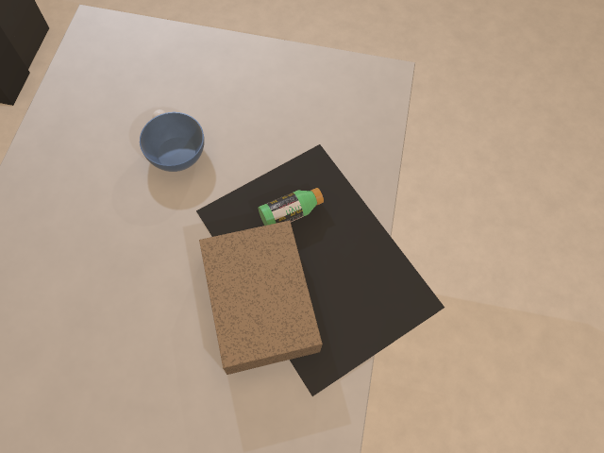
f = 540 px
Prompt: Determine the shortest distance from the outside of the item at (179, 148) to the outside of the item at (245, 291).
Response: 6.3 inches

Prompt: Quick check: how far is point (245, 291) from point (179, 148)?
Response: 13.8 inches

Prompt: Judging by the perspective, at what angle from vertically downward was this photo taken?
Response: 24°

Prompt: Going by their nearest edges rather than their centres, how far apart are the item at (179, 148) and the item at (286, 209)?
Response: 6.0 inches

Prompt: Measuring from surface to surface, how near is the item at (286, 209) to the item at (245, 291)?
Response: 0.3 inches

